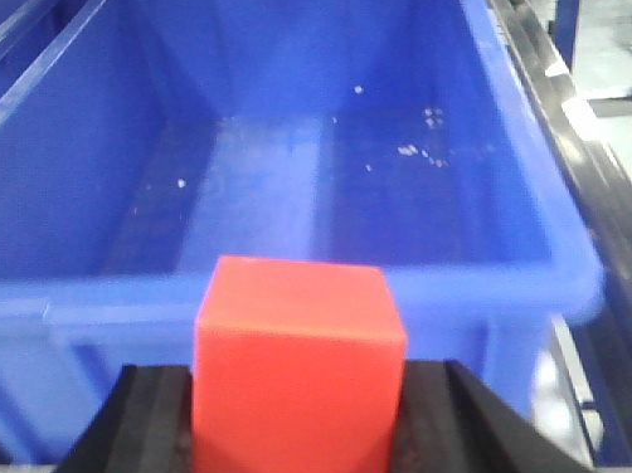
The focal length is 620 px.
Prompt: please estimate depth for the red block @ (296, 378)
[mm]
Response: 100 mm

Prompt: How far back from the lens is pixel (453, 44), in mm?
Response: 529 mm

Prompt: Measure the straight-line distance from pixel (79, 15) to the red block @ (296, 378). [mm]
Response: 559 mm

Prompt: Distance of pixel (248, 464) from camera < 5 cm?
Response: no

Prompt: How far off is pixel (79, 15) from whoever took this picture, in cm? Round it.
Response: 57 cm

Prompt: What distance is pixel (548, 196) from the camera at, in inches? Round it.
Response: 12 in

